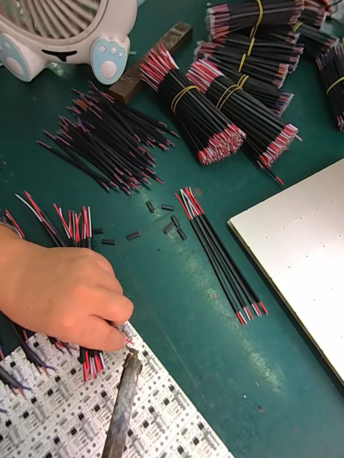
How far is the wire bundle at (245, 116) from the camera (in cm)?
32.8
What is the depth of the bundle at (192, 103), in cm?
32.3
